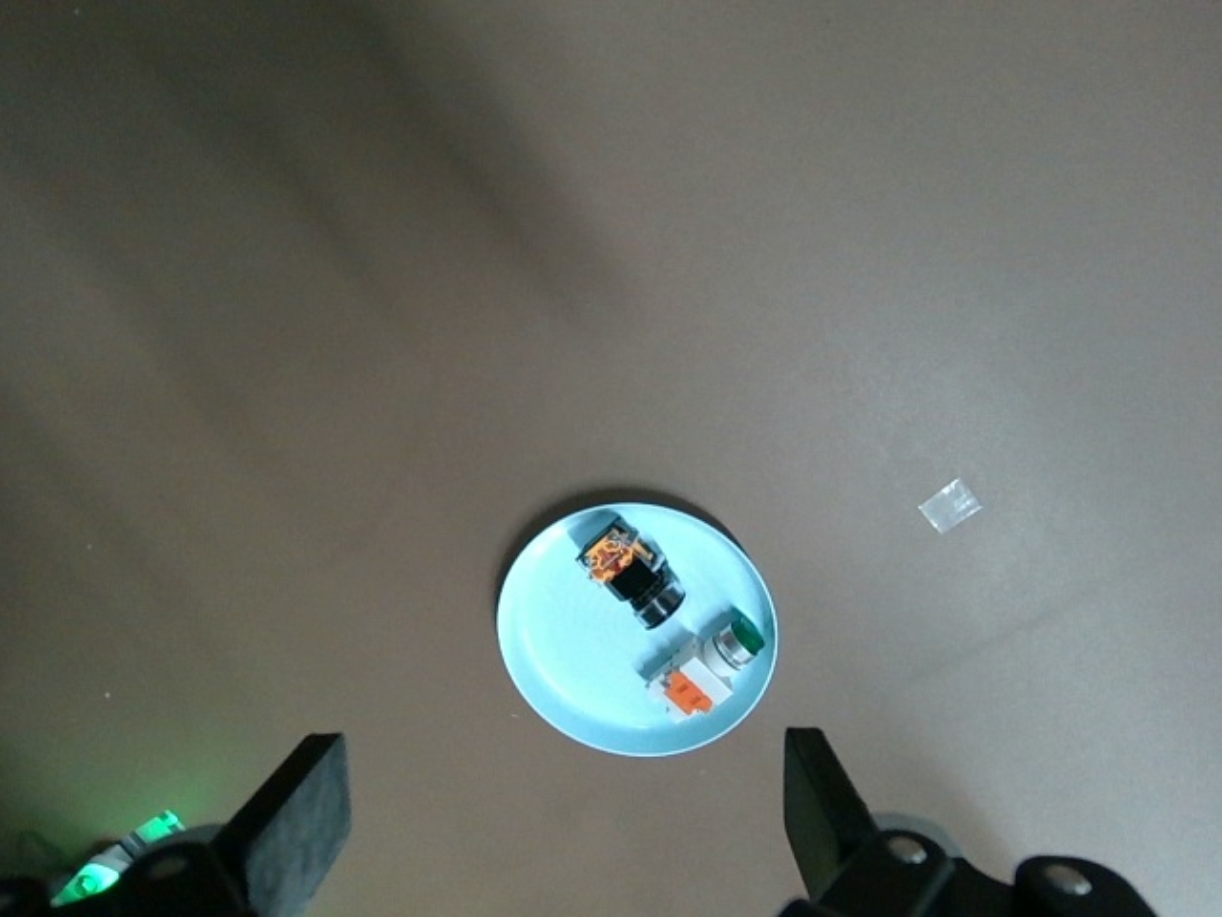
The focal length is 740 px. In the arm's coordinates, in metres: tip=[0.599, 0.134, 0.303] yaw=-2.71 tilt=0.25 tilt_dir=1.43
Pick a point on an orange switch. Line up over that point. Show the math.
Orange switch: at (684, 696)
Where the gripper would land: (668, 420)
Offset right in the image ≈ 0.013 m
Offset up in the image ≈ -0.175 m
Image right, in the arm's axes = (cos(yaw), sin(yaw)) = (cos(-2.71), sin(-2.71)) = (-0.908, -0.418)
Image up, in the arm's axes = (-sin(yaw), cos(yaw)) = (0.418, -0.908)
Move = offset right · image right + offset up · image up = 0.013 · (-0.908, -0.418) + (-0.175) · (0.418, -0.908) = (-0.085, 0.153) m
Goal = tip + move = (0.599, 0.134) + (-0.085, 0.153) = (0.514, 0.287) m
Length of the move = √((-0.085)² + 0.153²) = 0.175 m
Already lined up (within 0.02 m)? 0.175 ≥ 0.02, so no
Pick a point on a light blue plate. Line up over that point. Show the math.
Light blue plate: at (579, 654)
Where the gripper would land: (668, 420)
Offset right in the image ≈ -0.060 m
Offset up in the image ≈ -0.164 m
Image right, in the arm's axes = (cos(yaw), sin(yaw)) = (cos(-2.71), sin(-2.71)) = (-0.908, -0.418)
Image up, in the arm's axes = (-sin(yaw), cos(yaw)) = (0.418, -0.908)
Move = offset right · image right + offset up · image up = -0.060 · (-0.908, -0.418) + (-0.164) · (0.418, -0.908) = (-0.014, 0.174) m
Goal = tip + move = (0.599, 0.134) + (-0.014, 0.174) = (0.585, 0.308) m
Length of the move = √((-0.014)² + 0.174²) = 0.175 m
Already lined up (within 0.02 m)? 0.175 ≥ 0.02, so no
